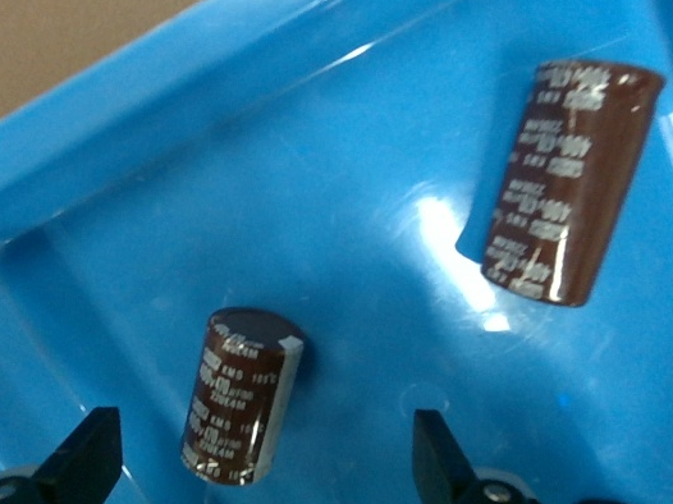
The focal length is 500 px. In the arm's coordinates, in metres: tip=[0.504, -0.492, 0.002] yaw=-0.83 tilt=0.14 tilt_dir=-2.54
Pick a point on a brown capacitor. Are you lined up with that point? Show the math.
Brown capacitor: at (589, 115)
Going straight down, the gripper lands at: (267, 435)
Offset right in the picture ≈ 0.083 m
Offset up in the picture ≈ 0.101 m
Picture right, in the arm's axes = (cos(yaw), sin(yaw)) = (cos(-0.83), sin(-0.83)) = (0.675, -0.738)
Picture up, in the arm's axes = (-sin(yaw), cos(yaw)) = (0.738, 0.675)
Move = offset right × picture right + offset up × picture up = 0.083 × (0.675, -0.738) + 0.101 × (0.738, 0.675) = (0.131, 0.007) m
Goal = tip + move = (0.504, -0.492) + (0.131, 0.007) = (0.635, -0.485) m
Distance to move = √(0.131² + 0.007²) = 0.131 m
Lined up (within 0.02 m)? 0.131 ≥ 0.02, so no
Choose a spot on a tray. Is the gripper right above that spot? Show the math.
Tray: at (292, 152)
Going straight down, the gripper lands at: (267, 435)
Offset right in the picture ≈ 0.010 m
Offset up in the picture ≈ 0.092 m
Picture right, in the arm's axes = (cos(yaw), sin(yaw)) = (cos(-0.83), sin(-0.83)) = (0.675, -0.738)
Picture up, in the arm's axes = (-sin(yaw), cos(yaw)) = (0.738, 0.675)
Move = offset right × picture right + offset up × picture up = 0.010 × (0.675, -0.738) + 0.092 × (0.738, 0.675) = (0.075, 0.055) m
Goal = tip + move = (0.504, -0.492) + (0.075, 0.055) = (0.579, -0.437) m
Distance to move = √(0.075² + 0.055²) = 0.093 m
Lined up (within 0.02 m)? 0.093 ≥ 0.02, so no
